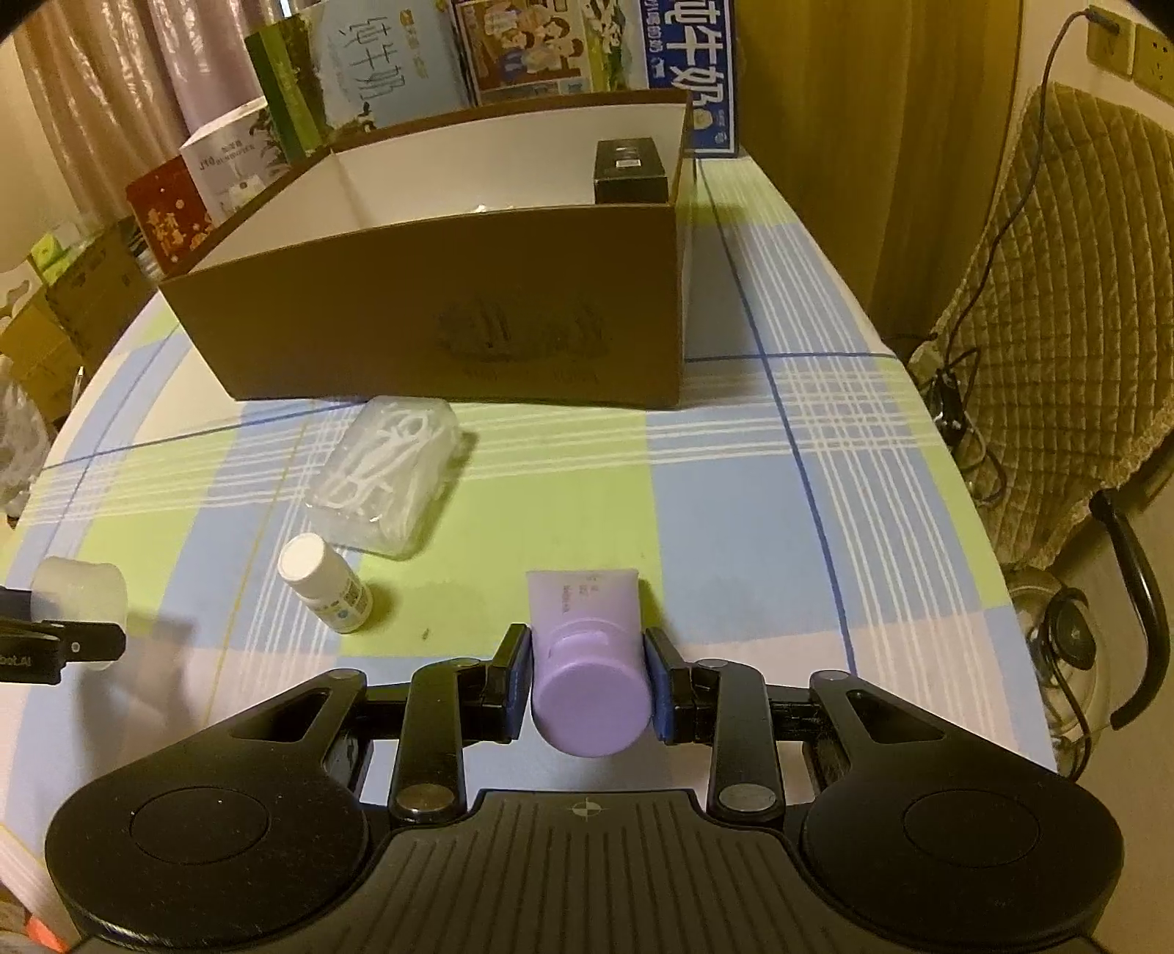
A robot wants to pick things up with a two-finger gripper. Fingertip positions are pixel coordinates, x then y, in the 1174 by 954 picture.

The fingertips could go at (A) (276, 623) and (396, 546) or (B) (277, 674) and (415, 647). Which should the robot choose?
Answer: A

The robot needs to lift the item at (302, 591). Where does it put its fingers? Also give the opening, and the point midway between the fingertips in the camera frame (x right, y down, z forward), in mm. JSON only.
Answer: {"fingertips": [[302, 631], [370, 556]], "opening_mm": 48, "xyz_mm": [-113, 38, 228]}

